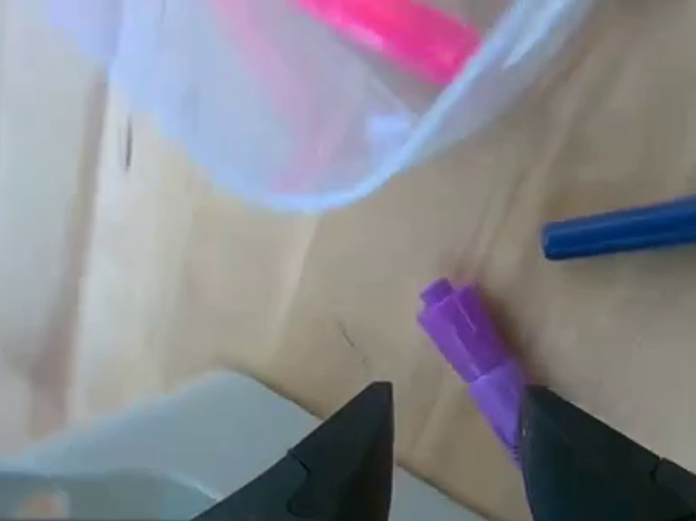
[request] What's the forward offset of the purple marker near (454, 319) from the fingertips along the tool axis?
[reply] That'd be 0.051 m.
